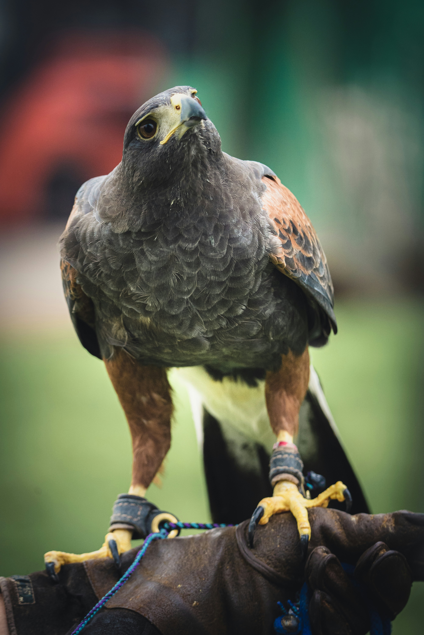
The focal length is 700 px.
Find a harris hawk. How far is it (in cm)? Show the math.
Pixel: (205, 318)
Edges: (152, 101), (251, 539)
Size in the image = sqrt((251 - 152)^2 + (539 - 101)^2) = 449 px
True size ≈ 36.0 cm
Depth = focal length * true size / size in the image = 700 * 36.0 / 449 = 56.1 cm
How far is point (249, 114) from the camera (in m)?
0.67
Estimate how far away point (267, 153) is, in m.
0.70
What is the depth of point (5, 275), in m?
0.77
